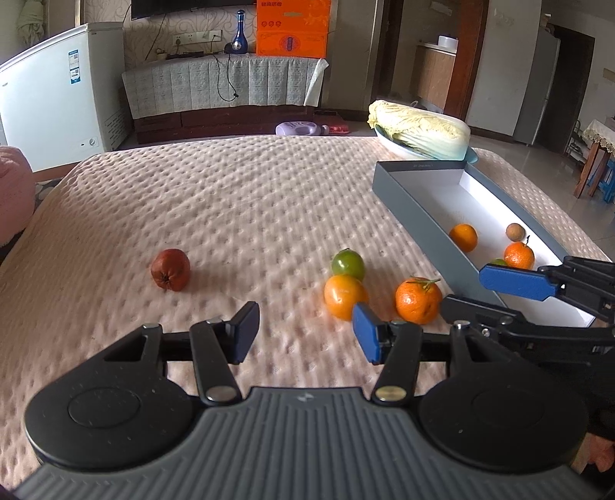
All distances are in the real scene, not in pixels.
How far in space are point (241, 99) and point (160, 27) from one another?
89.9 centimetres

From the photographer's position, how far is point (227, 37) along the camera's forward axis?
1.521m

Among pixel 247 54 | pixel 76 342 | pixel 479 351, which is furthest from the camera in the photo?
pixel 247 54

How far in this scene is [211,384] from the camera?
0.062m

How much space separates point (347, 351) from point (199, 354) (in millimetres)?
141

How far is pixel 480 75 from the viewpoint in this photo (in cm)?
191.6

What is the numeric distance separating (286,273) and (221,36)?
196.2cm

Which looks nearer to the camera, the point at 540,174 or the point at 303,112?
the point at 303,112

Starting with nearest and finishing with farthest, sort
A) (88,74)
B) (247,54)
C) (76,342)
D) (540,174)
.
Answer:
1. (76,342)
2. (88,74)
3. (247,54)
4. (540,174)

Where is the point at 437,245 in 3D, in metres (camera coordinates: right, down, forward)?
(0.124, 0.005, 0.253)

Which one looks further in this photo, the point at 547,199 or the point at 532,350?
the point at 547,199

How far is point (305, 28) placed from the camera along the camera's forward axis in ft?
4.135

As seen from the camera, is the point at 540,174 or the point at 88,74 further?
the point at 540,174

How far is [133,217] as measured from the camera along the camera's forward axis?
28.5cm

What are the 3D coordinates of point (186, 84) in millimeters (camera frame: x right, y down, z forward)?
(-682, -892, 1356)

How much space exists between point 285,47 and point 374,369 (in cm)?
165.8

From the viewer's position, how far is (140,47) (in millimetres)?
1395

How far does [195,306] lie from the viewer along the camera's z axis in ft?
0.694

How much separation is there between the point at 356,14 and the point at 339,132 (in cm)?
92.2

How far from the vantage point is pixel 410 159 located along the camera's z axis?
1.394ft

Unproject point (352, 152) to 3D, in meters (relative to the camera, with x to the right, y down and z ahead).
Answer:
(0.074, -0.143, 0.448)

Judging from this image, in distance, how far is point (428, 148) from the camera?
1.470 ft

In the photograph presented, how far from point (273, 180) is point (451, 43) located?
3120 millimetres
